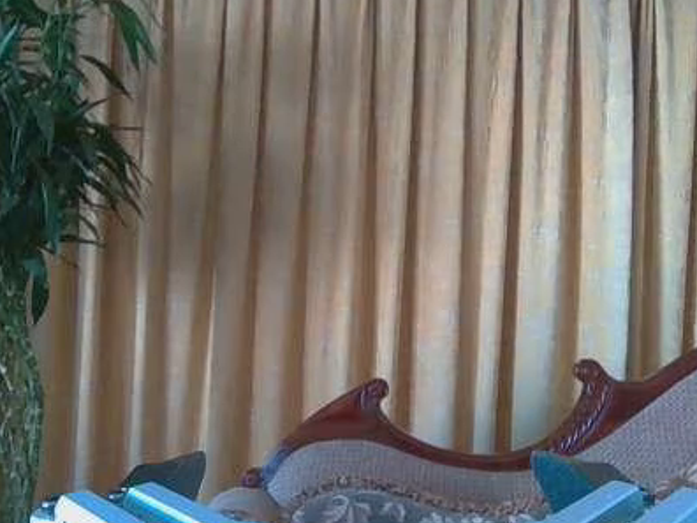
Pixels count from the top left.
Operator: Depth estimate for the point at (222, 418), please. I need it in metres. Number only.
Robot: 2.39
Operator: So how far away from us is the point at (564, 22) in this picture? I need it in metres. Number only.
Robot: 2.40
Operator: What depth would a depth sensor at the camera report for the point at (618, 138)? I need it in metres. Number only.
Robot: 2.34
